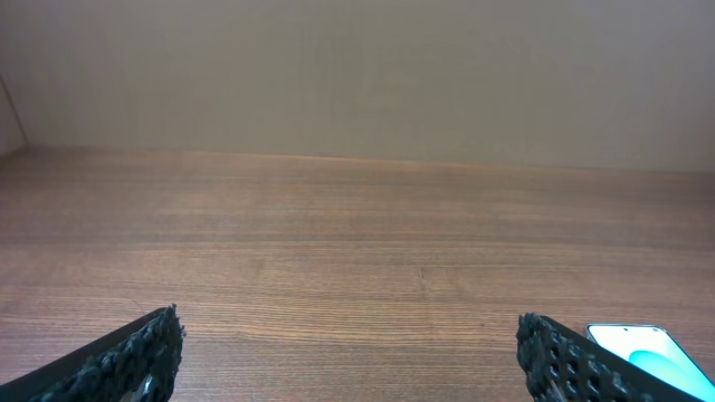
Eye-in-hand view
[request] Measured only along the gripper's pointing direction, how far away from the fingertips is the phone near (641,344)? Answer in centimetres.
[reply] 15.1
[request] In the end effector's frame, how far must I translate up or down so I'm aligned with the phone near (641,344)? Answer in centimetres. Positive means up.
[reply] -17.2
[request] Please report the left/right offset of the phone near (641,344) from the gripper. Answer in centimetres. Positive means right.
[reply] 24.3
